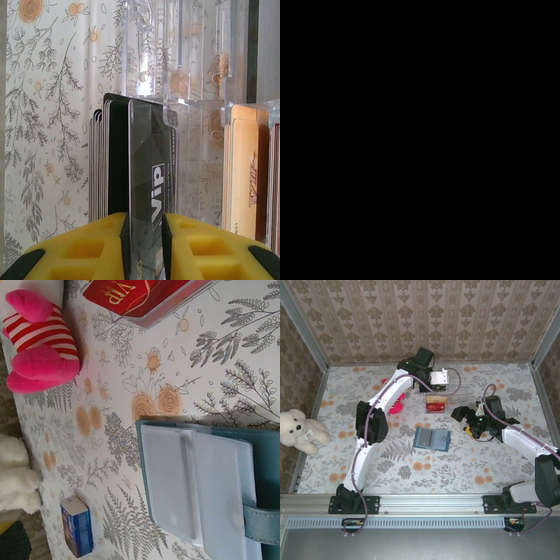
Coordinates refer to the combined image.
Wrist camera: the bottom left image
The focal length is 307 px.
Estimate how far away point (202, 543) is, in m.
0.24
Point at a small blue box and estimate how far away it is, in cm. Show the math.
Pixel: (78, 526)
Edges: (73, 495), (81, 556)
Span in pixels = √((81 − 73)² + (556 − 495)²) = 62 px
Physical span ≈ 9.0 cm
Distance from the camera = focal length × physical span / span in pixels = 307 × 9.0 / 62 = 44.6 cm
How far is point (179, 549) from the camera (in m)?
0.28
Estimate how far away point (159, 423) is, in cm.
26.5
